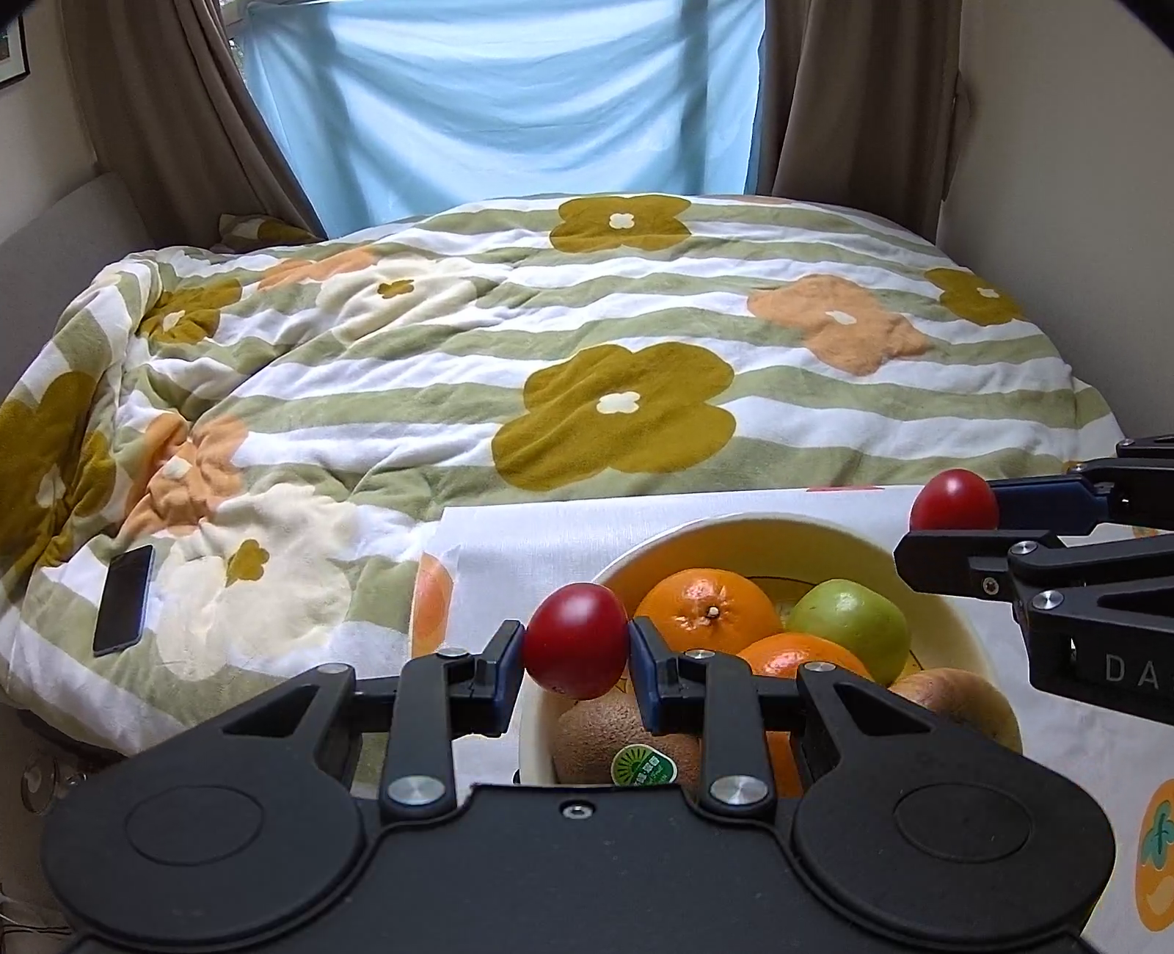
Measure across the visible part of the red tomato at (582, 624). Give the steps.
Physical size ≈ 3.3 cm
Endpoints: (562, 693), (595, 584)
Size in the image = √((595 − 562)² + (693 − 584)²) = 114 px
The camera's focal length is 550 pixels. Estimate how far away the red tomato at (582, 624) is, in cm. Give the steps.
Depth = focal length × physical size ÷ size in the image = 550 × 3.3 ÷ 114 = 15.9 cm
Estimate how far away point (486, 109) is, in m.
1.092
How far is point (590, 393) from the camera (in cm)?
63.6
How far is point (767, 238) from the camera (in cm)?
90.0
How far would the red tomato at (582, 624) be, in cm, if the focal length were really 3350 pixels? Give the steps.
Depth = focal length × physical size ÷ size in the image = 3350 × 3.3 ÷ 114 = 97.0 cm
